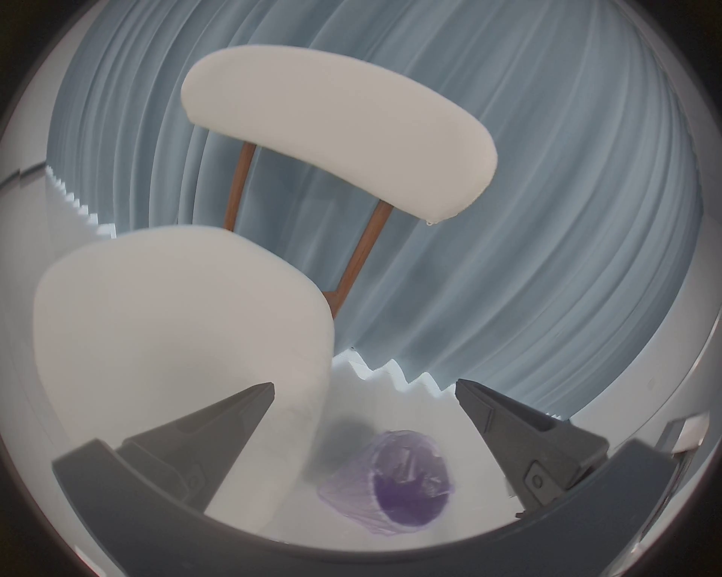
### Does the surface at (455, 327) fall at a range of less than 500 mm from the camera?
no

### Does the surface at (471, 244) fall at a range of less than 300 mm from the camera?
no

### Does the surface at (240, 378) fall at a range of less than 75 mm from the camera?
no

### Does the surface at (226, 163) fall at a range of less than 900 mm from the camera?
yes

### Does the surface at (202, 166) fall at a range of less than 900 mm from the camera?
yes

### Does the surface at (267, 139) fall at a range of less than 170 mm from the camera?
no

